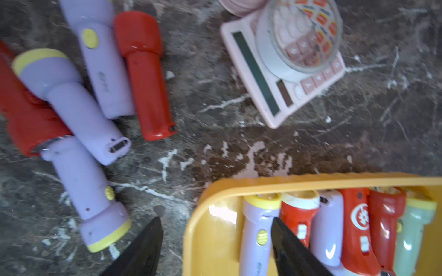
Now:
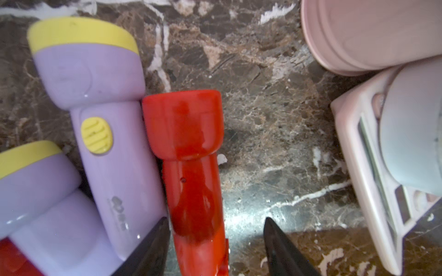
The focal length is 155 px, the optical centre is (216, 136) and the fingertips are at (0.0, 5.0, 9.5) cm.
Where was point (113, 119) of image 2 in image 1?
[98, 31]
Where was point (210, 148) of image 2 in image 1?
[152, 48]
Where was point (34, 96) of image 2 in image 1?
[56, 36]
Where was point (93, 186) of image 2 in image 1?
[89, 67]
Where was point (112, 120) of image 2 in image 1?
[98, 31]
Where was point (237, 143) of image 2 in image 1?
[179, 63]
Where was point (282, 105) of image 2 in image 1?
[206, 39]
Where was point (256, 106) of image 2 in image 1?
[189, 39]
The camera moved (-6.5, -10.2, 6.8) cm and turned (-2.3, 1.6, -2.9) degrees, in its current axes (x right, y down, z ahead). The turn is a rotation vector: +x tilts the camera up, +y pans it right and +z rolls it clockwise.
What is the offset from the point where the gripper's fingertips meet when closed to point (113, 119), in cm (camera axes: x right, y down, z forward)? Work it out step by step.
Match in image 1: (98, 31)
Lens distortion: small, but non-square pixels can throw off triangulation
Depth ≈ 7.6 cm
Right of the camera = (x - centre x) * depth / focal length = (113 - 216) * 7.6 / 155 = -5.1 cm
Down from the camera = (y - centre y) * depth / focal length = (119 - 136) * 7.6 / 155 = -0.8 cm
Offset = (right, down, depth) - fingertips = (-5.1, -0.8, 7.6) - (0.0, 5.0, 9.5) = (-5.1, -5.8, -1.9) cm
If I closed now, would that point be between the fingertips? no
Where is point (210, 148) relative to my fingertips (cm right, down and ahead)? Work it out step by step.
Match in image 1: (152, 48)
Lens distortion: small
Without the rotation = (152, 48) rotated by (2.3, -1.6, 2.9) degrees = (150, 35)
Parallax in y = 35 - 148 = -113 px
Pixels from centre = 35 - 136 = -101 px
Depth = (focal length * move down - pixels from centre * move ahead) / parallax = (155 * (-10.2) - (-101) * 6.8) / (-113) = (-1581 - (-686.8)) / (-113) = -894.2 / (-113) = 7.9 cm
Right of the camera = (x - centre x) * depth / focal length = (210 - 216) * 7.9 / 155 = -0.3 cm
Down from the camera = (y - centre y) * depth / focal length = (148 - 136) * 7.9 / 155 = 0.6 cm
Offset = (right, down, depth) - fingertips = (-0.3, 0.6, 7.9) - (0.0, 5.0, 9.5) = (-0.3, -4.4, -1.6) cm
If I closed now, would that point be between the fingertips? no
